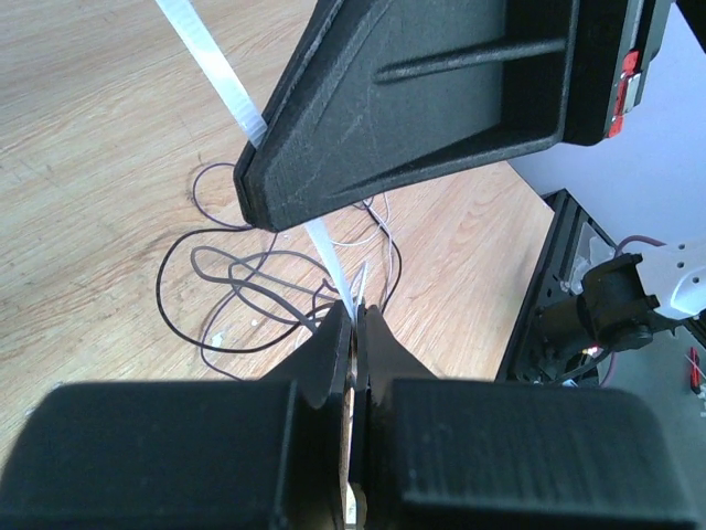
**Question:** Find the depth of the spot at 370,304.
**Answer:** 42.9 centimeters.

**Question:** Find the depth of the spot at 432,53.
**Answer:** 9.3 centimeters.

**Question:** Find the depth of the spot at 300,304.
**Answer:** 38.9 centimeters.

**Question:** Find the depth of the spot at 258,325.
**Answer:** 35.9 centimeters.

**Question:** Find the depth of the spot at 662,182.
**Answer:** 66.9 centimeters.

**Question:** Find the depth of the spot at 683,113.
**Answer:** 59.0 centimeters.

